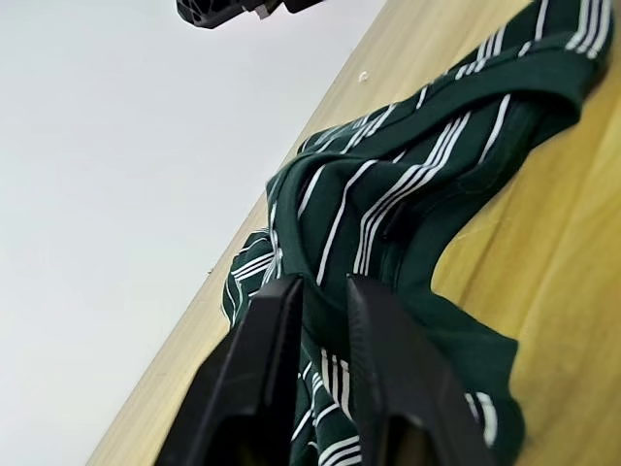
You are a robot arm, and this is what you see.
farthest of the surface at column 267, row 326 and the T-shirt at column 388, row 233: the T-shirt at column 388, row 233
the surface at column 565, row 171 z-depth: 9.9 cm
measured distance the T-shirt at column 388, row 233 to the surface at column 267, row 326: 7.1 cm
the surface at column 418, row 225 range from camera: 12.0 cm
